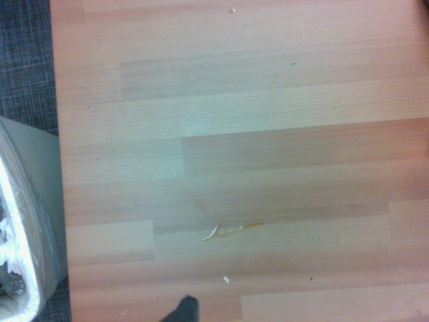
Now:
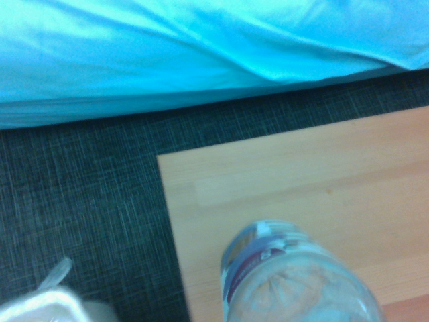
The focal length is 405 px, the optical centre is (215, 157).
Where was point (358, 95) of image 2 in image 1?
out of view
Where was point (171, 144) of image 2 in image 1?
hidden
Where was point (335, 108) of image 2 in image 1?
out of view
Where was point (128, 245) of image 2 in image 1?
hidden
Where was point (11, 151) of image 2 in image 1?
out of view
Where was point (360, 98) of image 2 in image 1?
out of view
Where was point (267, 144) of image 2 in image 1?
out of view
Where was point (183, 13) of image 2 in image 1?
out of view
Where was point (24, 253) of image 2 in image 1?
out of view
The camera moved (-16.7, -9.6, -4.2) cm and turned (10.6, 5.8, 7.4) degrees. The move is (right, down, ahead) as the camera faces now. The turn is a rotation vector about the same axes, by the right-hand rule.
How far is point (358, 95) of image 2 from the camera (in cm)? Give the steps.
Same point in image 1: out of view, so can't triangulate
Depth ≈ 104.6 cm
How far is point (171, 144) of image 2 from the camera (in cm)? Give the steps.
Same point in image 1: hidden, so can't triangulate
Depth ≈ 98.0 cm
